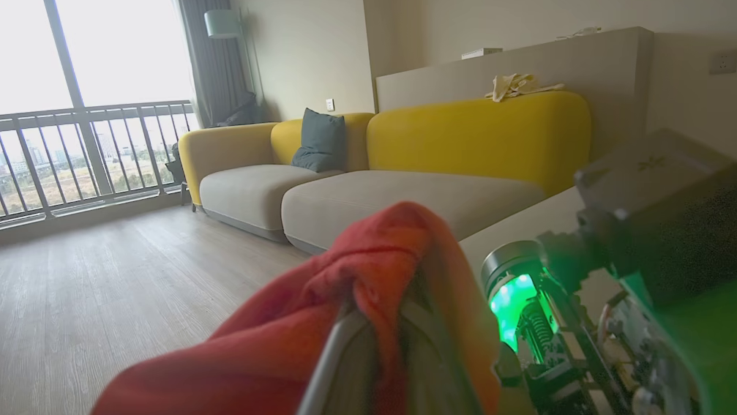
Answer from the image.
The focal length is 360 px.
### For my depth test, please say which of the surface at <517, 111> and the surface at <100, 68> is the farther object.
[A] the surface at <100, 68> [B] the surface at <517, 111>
A

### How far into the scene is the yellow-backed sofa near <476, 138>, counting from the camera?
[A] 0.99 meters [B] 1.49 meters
B

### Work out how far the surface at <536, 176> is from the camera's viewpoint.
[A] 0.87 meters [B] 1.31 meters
B

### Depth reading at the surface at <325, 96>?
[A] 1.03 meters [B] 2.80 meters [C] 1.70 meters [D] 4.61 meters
B

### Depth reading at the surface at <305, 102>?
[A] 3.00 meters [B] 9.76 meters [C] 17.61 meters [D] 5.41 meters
A

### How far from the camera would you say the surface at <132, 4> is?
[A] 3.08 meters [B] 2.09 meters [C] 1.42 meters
A

